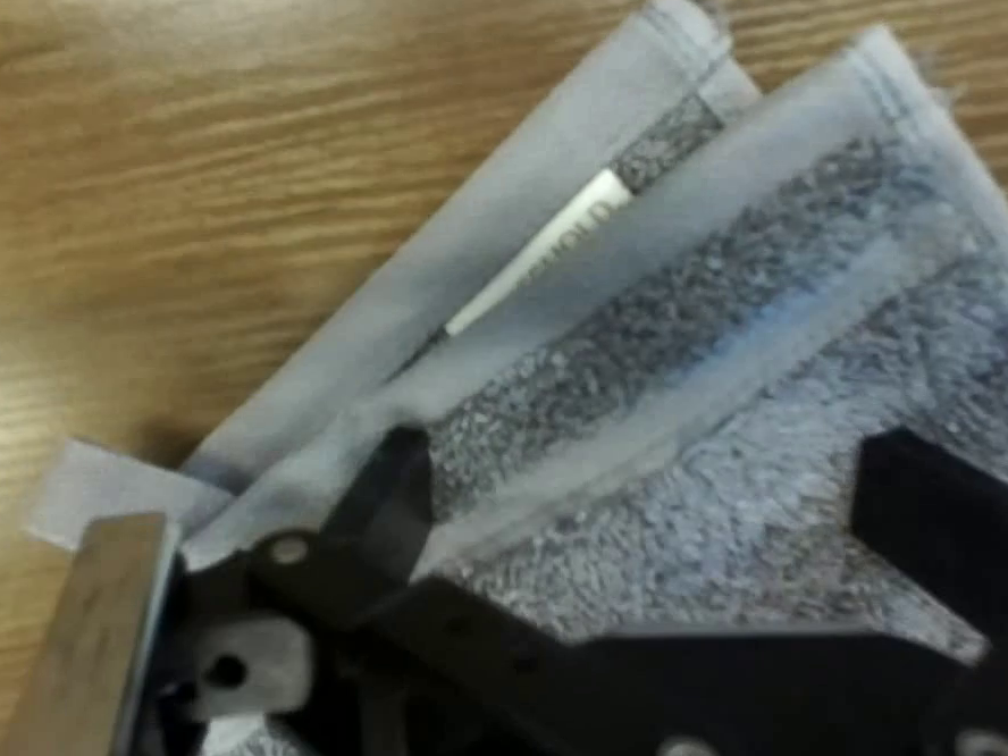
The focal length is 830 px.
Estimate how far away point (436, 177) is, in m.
0.158
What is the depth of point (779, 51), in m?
0.153
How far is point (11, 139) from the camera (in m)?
0.156
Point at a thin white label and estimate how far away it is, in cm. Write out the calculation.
Location: (545, 248)
Edges: (470, 299), (622, 179)
Apparent size = sqrt((622 - 470)**2 + (299 - 179)**2) = 194 px
True size ~ 3.5 cm
Distance = focal length * true size / apparent size = 830 * 3.5 / 194 = 15.0 cm
